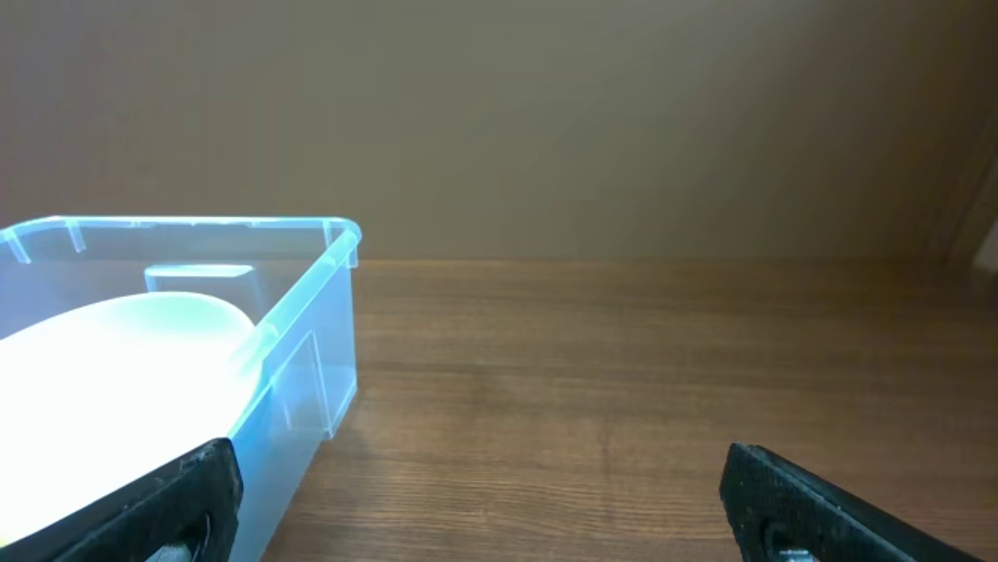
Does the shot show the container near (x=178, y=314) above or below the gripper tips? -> above
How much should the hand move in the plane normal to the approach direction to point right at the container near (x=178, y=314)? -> left 22.1 cm, then down 9.6 cm
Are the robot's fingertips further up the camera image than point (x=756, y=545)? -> yes
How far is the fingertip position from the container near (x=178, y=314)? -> 33.6 cm
